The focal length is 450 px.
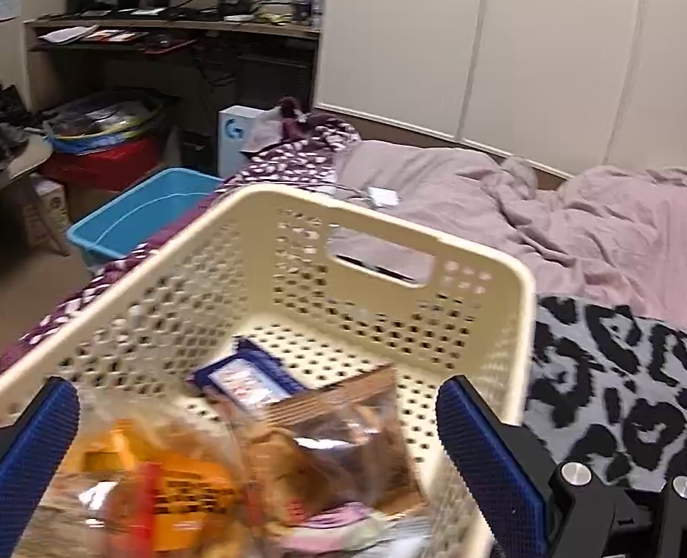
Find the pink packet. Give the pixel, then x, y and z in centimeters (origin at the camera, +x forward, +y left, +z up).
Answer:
(334,528), at (16.1, -0.1, -10.1)

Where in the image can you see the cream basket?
[504,332]

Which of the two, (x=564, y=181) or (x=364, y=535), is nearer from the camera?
(x=364, y=535)

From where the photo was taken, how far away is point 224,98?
1417 millimetres

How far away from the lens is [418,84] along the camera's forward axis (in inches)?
46.20

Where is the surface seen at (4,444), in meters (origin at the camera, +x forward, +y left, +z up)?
(0.065, 0.065, -0.035)

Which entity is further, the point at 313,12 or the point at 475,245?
the point at 313,12

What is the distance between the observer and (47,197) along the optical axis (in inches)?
51.55

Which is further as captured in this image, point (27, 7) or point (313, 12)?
point (27, 7)

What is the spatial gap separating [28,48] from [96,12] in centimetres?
40.0

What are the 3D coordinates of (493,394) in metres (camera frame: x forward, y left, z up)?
(0.212, -0.077, -0.058)

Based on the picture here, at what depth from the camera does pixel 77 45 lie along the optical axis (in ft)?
3.965

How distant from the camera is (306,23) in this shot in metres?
1.271

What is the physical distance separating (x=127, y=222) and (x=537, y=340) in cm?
117.5

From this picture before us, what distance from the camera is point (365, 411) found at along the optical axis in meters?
0.191

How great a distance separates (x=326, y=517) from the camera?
6.65 inches

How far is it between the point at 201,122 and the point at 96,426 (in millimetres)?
1966

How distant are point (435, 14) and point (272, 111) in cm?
55.3

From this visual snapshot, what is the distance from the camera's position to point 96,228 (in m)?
1.075
